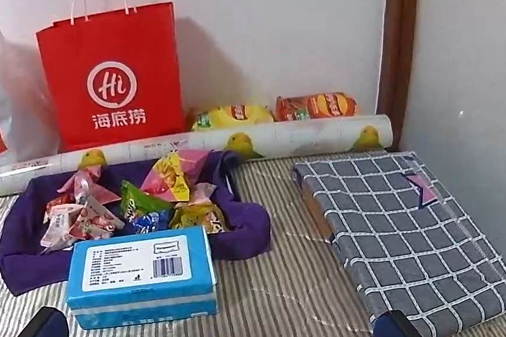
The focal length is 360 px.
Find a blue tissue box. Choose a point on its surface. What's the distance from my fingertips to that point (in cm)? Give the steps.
Where the fingertips would meet: at (225, 306), depth ≈ 12.9 cm
Blue tissue box: at (157, 275), depth ≈ 35.4 cm
Ahead = object depth − fingertip depth = 35.4 − 12.9 = 22.5 cm
Right of the fingertips ≈ -6.6 cm
Down from the fingertips ≈ 3.2 cm
Total distance = √(ahead² + right² + down²) = √(22.5² + (-6.6)² + 3.2²) = 23.7 cm
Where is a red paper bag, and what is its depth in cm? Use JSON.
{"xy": [112, 67], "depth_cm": 53.7}
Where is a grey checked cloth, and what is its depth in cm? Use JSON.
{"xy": [404, 241], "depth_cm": 41.9}
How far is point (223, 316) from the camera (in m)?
0.381
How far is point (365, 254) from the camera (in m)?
0.392
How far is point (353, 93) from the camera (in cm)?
76.5
